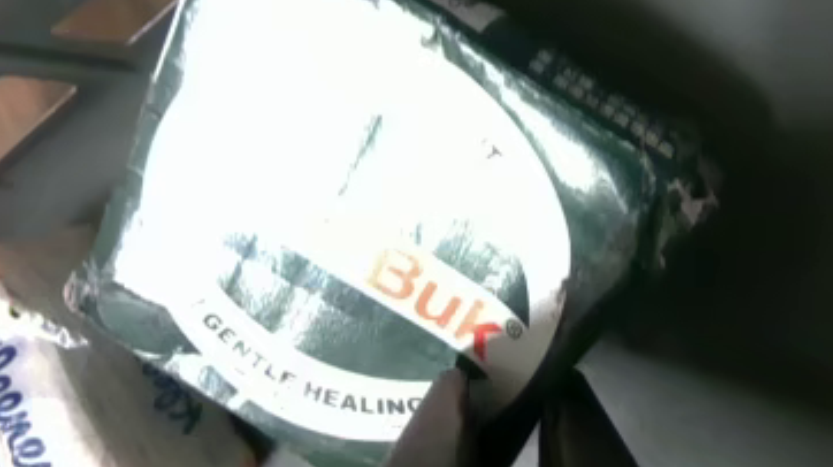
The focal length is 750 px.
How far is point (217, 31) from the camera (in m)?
0.087
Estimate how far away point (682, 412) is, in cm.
10.2
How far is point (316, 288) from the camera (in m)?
0.090
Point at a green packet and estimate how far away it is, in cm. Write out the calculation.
Position in the image: (396, 203)
Opposite edges: (155, 79), (583, 350)
Size in the image = sqrt((583 - 155)^2 + (350 - 79)^2) = 507 px
True size: about 6.0 cm
Distance = focal length * true size / size in the image = 750 * 6.0 / 507 = 8.9 cm
